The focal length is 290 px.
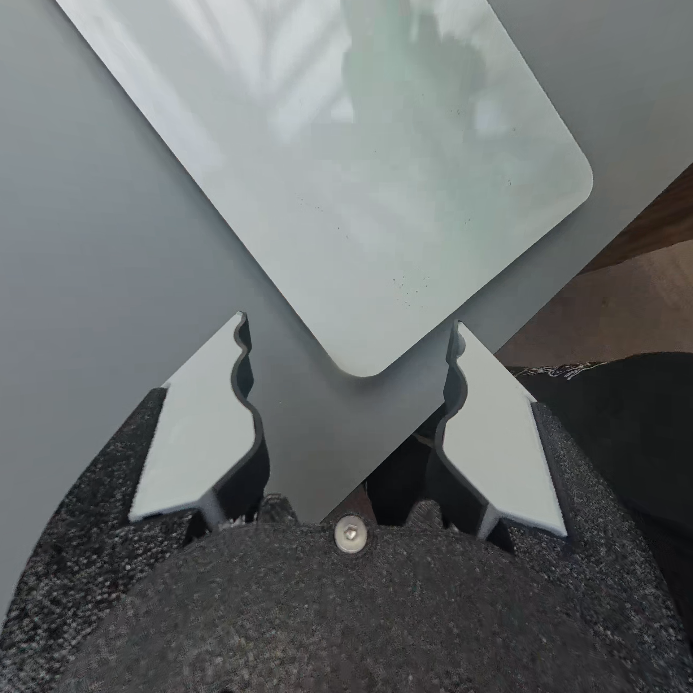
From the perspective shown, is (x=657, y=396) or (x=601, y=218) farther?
(x=601, y=218)

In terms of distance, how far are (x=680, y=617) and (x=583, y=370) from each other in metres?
0.162

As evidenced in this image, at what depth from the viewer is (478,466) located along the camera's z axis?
0.068 metres

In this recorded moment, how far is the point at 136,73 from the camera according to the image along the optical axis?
157 millimetres

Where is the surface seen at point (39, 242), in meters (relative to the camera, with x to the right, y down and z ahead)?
(-0.157, -0.054, 0.149)

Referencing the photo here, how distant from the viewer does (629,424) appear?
0.190m

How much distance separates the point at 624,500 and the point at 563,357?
1.121 meters

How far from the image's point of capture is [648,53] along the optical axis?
0.238m

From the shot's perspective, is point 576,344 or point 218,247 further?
point 576,344

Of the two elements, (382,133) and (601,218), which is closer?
(382,133)

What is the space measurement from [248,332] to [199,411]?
0.200ft

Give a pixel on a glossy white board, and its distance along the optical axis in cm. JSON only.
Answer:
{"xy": [356, 169], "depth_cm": 17.8}

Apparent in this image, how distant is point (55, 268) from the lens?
0.492 ft

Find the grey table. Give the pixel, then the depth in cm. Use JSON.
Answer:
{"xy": [94, 262], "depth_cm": 15.4}

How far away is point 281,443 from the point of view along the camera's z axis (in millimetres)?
168

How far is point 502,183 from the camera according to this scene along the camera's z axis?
197 mm

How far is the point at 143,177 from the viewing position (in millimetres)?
160

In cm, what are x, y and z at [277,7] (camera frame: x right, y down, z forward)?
(-4.1, -20.2, 17.3)
